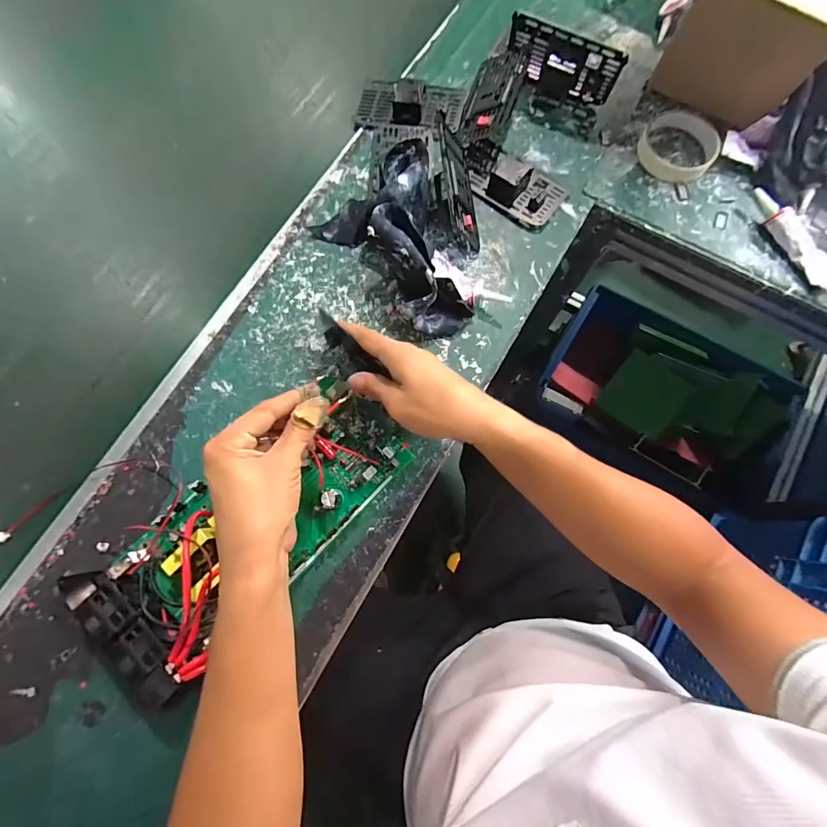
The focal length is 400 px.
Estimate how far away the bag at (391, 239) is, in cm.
41.0
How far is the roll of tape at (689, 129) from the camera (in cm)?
46.4
